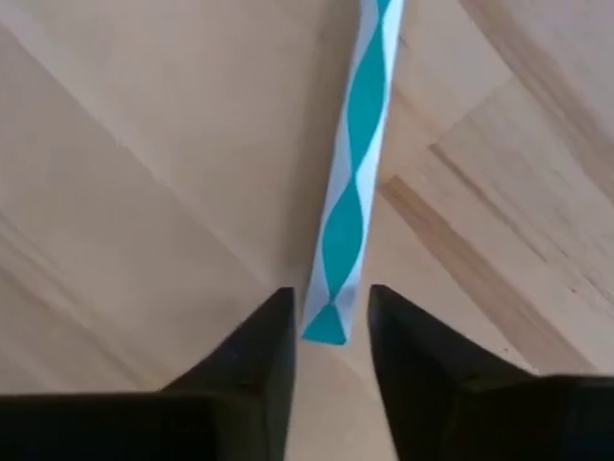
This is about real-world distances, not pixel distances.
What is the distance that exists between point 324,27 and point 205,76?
1.30 inches

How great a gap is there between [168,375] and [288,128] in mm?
94

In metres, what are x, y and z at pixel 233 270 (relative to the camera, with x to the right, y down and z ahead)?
(-0.023, 0.012, 0.126)

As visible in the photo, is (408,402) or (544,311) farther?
(544,311)

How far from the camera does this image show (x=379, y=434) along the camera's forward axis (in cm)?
14.4

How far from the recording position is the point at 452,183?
0.370 feet

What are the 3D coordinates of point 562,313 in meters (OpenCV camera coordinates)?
(0.074, 0.024, 0.123)

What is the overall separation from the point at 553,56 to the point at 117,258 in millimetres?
131

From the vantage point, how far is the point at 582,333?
0.125 meters

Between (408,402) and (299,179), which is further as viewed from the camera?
(299,179)

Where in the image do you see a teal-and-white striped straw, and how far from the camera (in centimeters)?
(358, 154), 9.6 centimeters

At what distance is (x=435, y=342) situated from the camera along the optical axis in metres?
0.073

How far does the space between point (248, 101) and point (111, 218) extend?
0.181 feet

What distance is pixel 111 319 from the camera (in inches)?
5.35

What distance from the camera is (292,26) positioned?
10.3 cm

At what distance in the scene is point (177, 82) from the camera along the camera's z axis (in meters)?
0.109

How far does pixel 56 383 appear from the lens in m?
0.147

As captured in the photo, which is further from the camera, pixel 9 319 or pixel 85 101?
pixel 9 319
